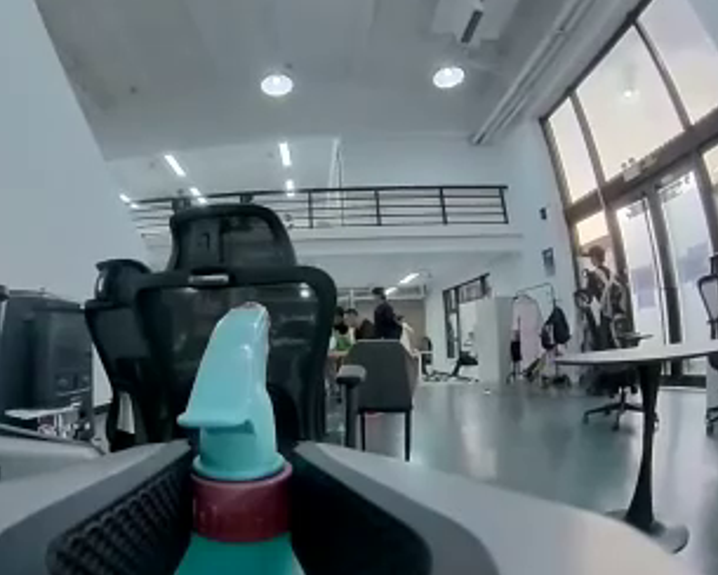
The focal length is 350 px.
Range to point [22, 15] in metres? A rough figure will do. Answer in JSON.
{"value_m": 1.6}

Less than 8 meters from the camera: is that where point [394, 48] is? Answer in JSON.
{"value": true}

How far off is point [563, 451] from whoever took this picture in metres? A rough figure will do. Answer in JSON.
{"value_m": 2.3}

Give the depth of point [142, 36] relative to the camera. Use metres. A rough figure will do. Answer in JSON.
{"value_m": 3.7}

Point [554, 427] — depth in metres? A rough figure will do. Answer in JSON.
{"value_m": 2.9}

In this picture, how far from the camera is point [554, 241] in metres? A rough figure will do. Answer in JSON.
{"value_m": 5.4}

